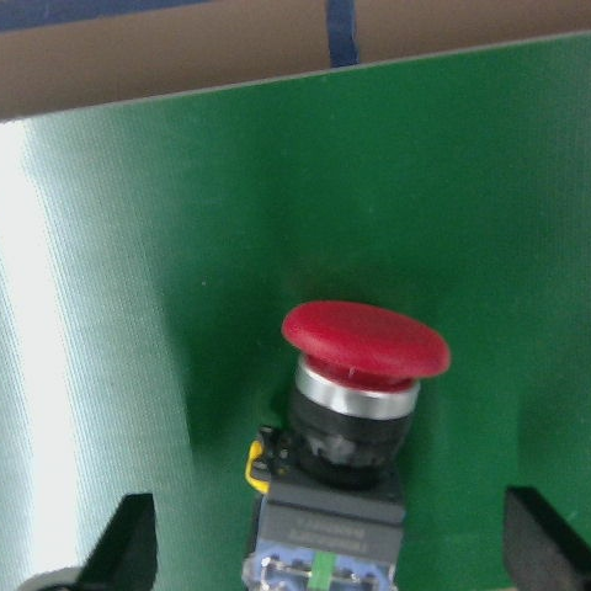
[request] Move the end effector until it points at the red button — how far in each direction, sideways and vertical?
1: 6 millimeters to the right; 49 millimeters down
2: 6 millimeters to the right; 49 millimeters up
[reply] 2
